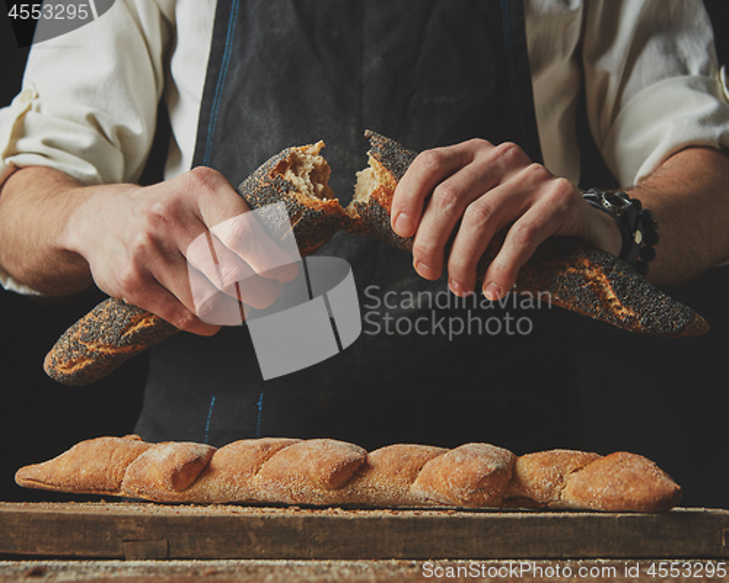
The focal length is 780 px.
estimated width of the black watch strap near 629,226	1 in
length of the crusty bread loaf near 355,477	15 in
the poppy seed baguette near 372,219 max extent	15 in
